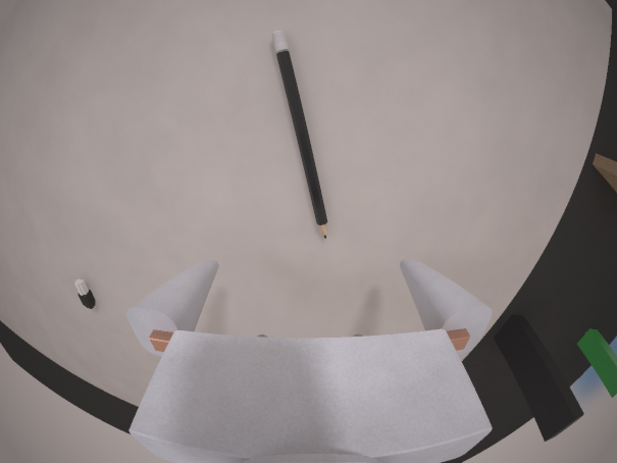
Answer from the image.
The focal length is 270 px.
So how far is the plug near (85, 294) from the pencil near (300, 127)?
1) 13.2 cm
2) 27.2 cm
2
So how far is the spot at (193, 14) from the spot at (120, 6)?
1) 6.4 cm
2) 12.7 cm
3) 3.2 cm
1
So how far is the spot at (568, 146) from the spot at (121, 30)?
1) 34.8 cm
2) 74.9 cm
1
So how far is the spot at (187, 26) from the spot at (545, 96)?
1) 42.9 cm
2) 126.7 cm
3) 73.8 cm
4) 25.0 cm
4
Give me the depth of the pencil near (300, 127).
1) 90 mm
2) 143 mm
2
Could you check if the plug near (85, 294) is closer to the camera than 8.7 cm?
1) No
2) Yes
1
